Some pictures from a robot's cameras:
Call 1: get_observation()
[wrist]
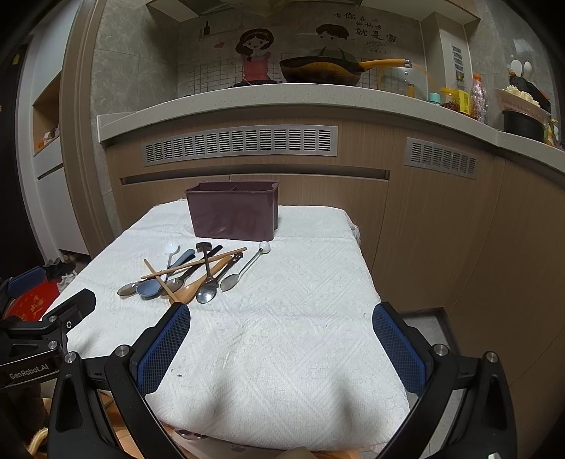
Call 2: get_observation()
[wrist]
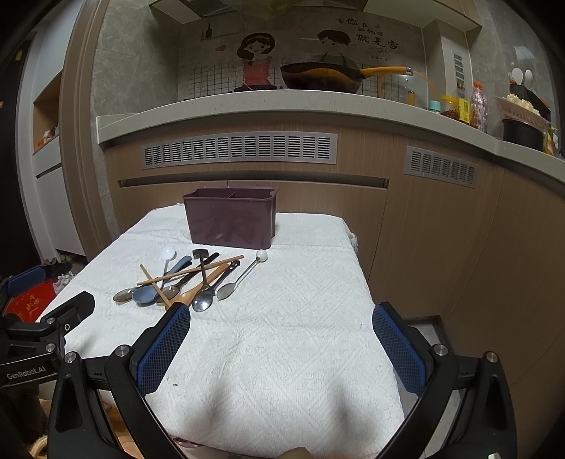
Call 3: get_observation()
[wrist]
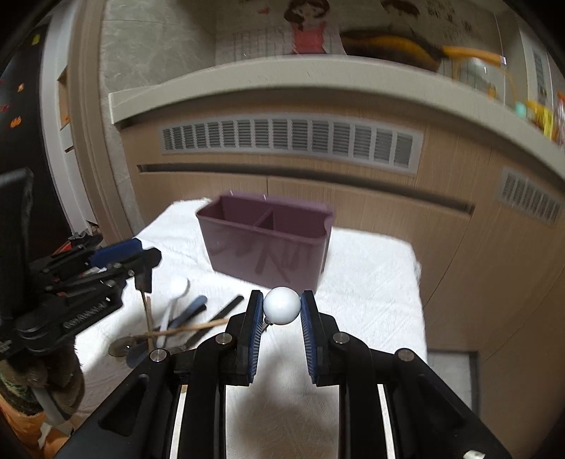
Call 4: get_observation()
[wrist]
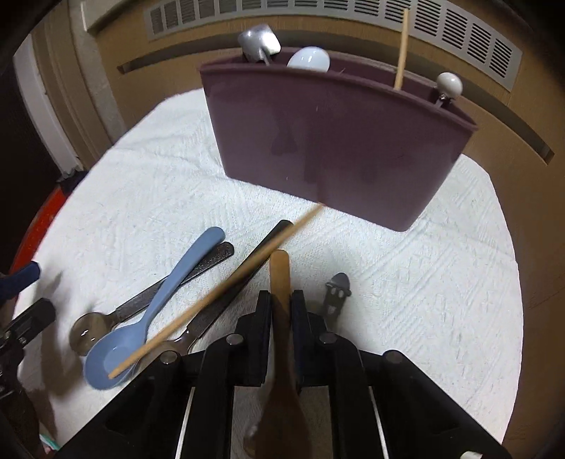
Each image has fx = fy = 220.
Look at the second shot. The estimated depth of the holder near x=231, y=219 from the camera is 40cm.
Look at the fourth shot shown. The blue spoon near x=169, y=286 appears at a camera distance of 13cm.
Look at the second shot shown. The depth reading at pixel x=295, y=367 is 21cm.
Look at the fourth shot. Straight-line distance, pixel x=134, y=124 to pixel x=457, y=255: 68cm.
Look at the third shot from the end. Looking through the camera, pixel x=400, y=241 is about 59cm away.
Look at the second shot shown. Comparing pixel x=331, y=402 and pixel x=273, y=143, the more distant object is pixel x=273, y=143.
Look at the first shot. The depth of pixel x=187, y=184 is 59cm.
